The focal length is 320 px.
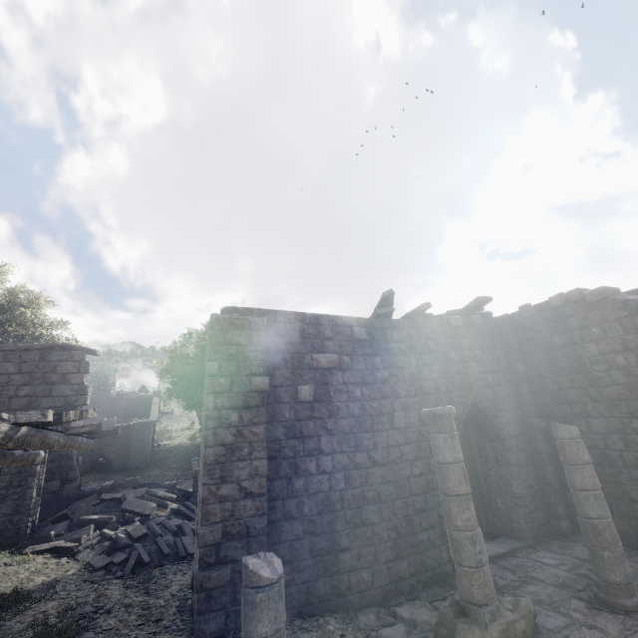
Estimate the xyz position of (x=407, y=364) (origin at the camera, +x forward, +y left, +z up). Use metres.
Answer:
(9.65, -2.67, -1.37)

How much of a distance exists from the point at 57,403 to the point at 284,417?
31.0 feet

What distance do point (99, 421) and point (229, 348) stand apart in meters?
51.3

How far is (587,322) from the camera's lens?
9273 millimetres

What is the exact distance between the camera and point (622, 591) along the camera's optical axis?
607 centimetres

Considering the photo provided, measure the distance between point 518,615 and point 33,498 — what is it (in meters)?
13.8

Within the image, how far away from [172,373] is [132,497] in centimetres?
924

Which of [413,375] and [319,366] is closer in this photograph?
[319,366]

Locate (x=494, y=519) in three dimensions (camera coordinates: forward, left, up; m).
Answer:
(9.80, -5.41, -6.17)

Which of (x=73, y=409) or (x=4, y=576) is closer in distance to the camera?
(x=4, y=576)

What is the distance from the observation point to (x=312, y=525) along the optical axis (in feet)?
23.6

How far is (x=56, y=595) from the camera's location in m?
7.09

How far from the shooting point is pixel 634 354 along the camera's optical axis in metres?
8.25

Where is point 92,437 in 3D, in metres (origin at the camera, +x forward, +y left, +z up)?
(7.20, 5.12, -2.66)

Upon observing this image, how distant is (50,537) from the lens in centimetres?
1014

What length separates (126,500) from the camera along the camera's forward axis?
12.0 m

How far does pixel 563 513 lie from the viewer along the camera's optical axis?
30.9 feet

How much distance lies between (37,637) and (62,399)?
27.2 feet

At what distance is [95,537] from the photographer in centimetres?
1004

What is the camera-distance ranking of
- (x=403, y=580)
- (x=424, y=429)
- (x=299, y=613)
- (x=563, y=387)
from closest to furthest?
(x=299, y=613)
(x=403, y=580)
(x=424, y=429)
(x=563, y=387)

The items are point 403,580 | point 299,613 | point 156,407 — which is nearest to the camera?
point 299,613

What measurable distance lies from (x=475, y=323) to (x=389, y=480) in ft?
20.0

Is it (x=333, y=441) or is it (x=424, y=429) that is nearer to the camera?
(x=333, y=441)
